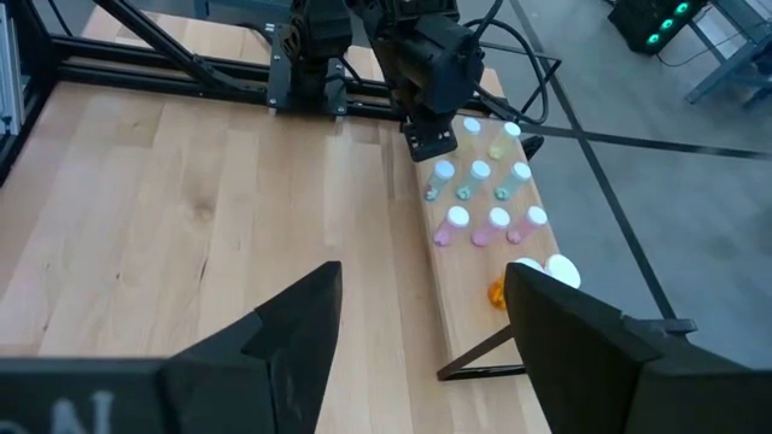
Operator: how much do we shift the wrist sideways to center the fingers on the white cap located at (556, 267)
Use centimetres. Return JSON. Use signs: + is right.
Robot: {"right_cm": 19.0}
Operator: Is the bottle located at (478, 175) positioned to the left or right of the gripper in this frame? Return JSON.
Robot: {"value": "right"}
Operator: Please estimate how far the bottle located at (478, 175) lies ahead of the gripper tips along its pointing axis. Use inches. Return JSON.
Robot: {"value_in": 16.1}
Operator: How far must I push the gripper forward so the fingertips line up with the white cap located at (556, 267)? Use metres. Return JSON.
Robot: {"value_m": 0.309}
